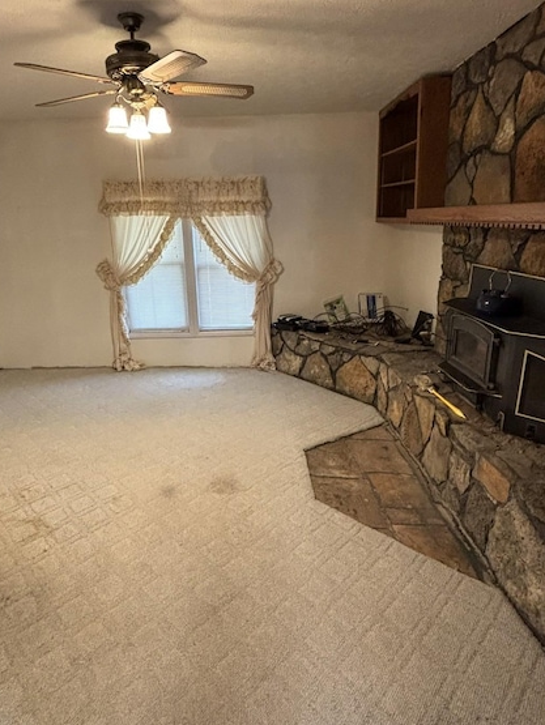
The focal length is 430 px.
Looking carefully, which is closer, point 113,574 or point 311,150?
point 113,574

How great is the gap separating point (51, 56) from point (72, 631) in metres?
2.95

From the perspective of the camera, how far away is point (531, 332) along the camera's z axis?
2.13 m

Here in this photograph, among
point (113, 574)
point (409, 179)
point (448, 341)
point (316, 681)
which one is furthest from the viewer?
point (409, 179)

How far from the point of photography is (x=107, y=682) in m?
1.52

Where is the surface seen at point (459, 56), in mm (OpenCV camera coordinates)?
(1143, -1907, 2738)

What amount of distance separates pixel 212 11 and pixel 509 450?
2483mm

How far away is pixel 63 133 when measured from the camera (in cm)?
389

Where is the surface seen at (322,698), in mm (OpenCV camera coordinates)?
(156, 1128, 1522)

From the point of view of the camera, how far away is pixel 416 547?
2234mm

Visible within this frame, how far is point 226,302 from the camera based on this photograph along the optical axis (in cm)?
450

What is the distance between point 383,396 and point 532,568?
189 cm

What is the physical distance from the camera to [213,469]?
2.82 metres

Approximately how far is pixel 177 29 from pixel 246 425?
2.56 m

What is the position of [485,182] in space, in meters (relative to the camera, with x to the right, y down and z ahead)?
(1.28, -1.11, 2.73)

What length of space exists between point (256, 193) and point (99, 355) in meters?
2.40

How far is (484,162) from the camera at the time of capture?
2732 millimetres

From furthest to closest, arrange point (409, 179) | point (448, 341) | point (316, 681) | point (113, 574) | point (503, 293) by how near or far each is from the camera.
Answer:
point (409, 179) → point (448, 341) → point (503, 293) → point (113, 574) → point (316, 681)

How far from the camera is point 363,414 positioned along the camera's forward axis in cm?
364

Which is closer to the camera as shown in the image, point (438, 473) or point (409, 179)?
point (438, 473)

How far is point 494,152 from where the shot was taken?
262cm

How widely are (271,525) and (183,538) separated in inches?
18.2

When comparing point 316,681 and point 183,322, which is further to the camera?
point 183,322
